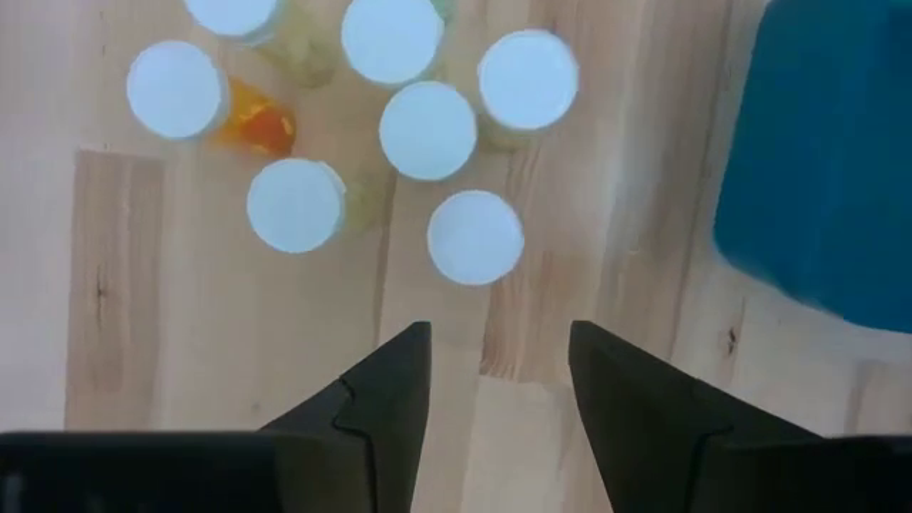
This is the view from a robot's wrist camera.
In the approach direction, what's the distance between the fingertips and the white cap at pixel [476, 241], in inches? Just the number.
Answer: 1.0
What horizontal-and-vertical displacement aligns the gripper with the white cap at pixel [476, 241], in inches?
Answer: left by 0.2, up by 0.6
